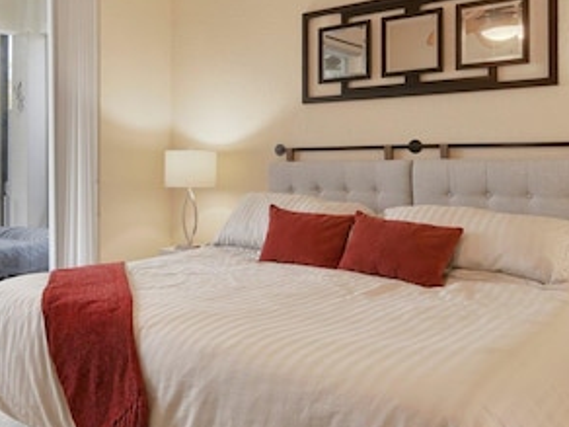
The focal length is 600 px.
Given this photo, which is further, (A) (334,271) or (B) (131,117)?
(B) (131,117)

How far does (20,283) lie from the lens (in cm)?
222

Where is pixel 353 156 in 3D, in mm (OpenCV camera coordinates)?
(402, -355, 3759)

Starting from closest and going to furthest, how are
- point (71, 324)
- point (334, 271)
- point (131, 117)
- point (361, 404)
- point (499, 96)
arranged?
point (361, 404), point (71, 324), point (334, 271), point (499, 96), point (131, 117)

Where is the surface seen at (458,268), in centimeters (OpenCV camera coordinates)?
(75, 23, 283)

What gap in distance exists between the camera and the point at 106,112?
408cm

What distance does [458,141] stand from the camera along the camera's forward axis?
343 centimetres

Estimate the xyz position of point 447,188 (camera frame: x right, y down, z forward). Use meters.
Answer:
(0.83, -0.14, 3.33)

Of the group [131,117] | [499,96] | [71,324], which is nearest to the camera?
[71,324]

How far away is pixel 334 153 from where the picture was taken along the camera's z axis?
151 inches

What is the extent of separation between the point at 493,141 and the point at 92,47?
2592mm

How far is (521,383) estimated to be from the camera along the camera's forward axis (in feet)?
5.06

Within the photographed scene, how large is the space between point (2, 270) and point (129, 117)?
4.57 ft

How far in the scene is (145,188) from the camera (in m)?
4.42

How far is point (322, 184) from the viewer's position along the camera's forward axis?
12.2 feet

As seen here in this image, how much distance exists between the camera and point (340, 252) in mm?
2954

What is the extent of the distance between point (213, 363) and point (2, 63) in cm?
281

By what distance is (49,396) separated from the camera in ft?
6.40

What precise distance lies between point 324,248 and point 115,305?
1.25 m

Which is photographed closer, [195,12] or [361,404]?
[361,404]

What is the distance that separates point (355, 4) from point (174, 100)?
162 centimetres

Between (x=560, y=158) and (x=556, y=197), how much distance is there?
8.3 inches

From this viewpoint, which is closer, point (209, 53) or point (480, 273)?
point (480, 273)
